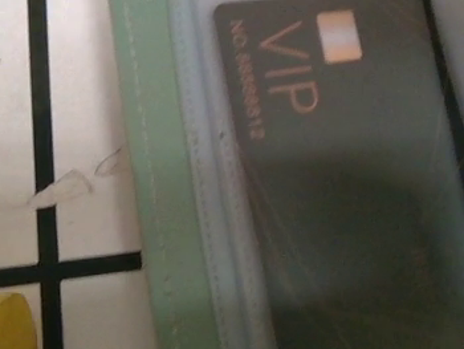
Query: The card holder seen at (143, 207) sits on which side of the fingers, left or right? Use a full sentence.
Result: To grasp the card holder seen at (143, 207), the jaws have to slide left.
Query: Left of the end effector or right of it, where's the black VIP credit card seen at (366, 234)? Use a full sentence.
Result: With respect to the fingers, the black VIP credit card seen at (366, 234) is located on the right.
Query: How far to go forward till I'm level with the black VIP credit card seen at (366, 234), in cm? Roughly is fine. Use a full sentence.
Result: The black VIP credit card seen at (366, 234) lies ahead of the gripper tips, along the gripper axis, by 2 cm.
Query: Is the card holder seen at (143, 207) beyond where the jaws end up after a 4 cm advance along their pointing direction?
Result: nope
